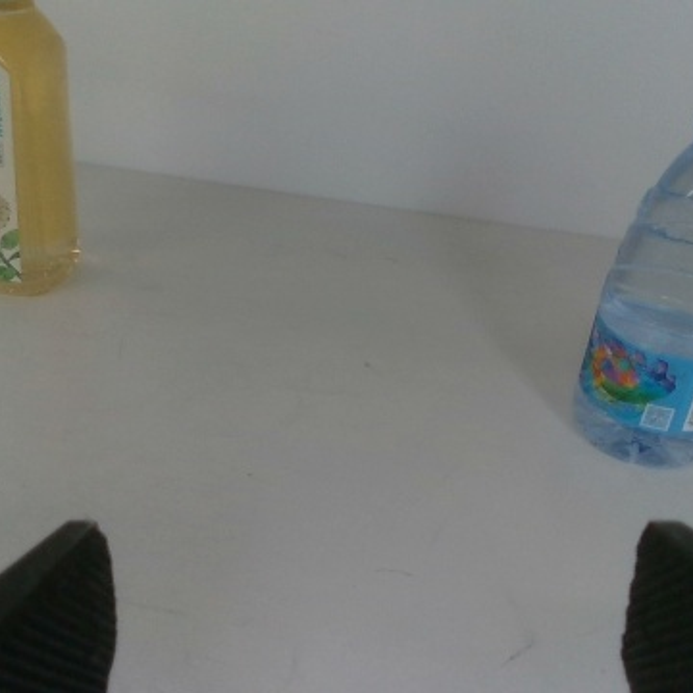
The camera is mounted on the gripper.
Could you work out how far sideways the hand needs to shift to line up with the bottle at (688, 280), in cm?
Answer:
Probably 13.8 cm to the right.
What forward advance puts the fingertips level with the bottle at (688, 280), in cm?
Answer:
Something like 24.4 cm.
